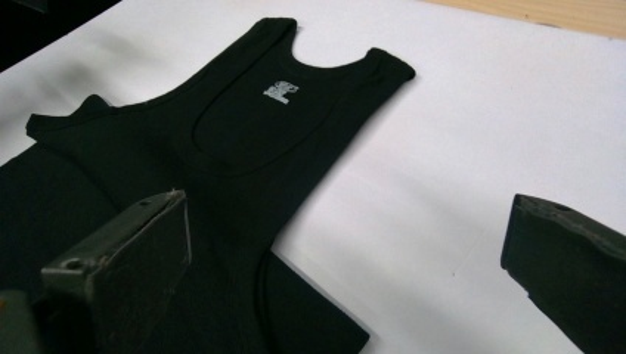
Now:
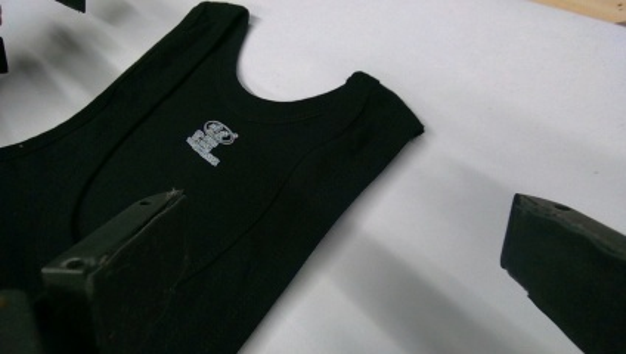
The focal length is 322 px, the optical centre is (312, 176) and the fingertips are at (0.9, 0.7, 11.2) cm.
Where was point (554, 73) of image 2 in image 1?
[489, 44]
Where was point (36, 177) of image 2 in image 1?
[161, 119]
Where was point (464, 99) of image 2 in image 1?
[438, 60]
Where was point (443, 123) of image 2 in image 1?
[427, 72]
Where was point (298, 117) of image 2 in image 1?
[336, 75]
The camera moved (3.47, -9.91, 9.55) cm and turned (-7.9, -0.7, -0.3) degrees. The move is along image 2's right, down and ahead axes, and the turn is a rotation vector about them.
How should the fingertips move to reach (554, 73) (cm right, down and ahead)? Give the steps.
Same point in image 1: (489, 44)
Lens distortion: small
Without the rotation = (489, 44) rotated by (7.9, 0.7, 0.3) degrees = (508, -11)
Disparity in y = -11 − 73 = -84 px
Pixels from centre = -11 − 176 = -187 px
Depth = (focal length × move down − pixels from centre × move ahead) ÷ disparity = (322 × (-9.91) − (-187) × 9.55) ÷ (-84) = (-3191.02 − (-1785.85)) ÷ (-84) = -1405.17 ÷ (-84) = 16.7 cm
Right of the camera ≈ 12.7 cm
Down from the camera ≈ -5.5 cm
Offset = (right, down, depth) − fingertips = (12.7, -5.5, 16.7) − (0.9, 0.7, 11.2) = (11.8, -6.2, 5.5) cm
Between the fingers? no
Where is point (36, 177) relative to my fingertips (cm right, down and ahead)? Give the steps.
Same point in image 1: (161, 119)
Lens distortion: small
Without the rotation = (161, 119) rotated by (7.9, 0.7, 0.3) degrees = (161, 71)
Disparity in x = 161 − 36 = 125 px
Pixels from centre = 161 − 312 = -151 px
Depth = (focal length × move right − pixels from centre × move ahead) ÷ disparity = (322 × 3.47 − (-151) × 9.55) ÷ 125 = (1117.34 − (-1442.05)) ÷ 125 = 2559.39 ÷ 125 = 20.5 cm
Right of the camera ≈ -17.8 cm
Down from the camera ≈ 0.1 cm
Offset = (right, down, depth) − fingertips = (-17.8, 0.1, 20.5) − (0.9, 0.7, 11.2) = (-18.7, -0.6, 9.3) cm
Between the fingers? no
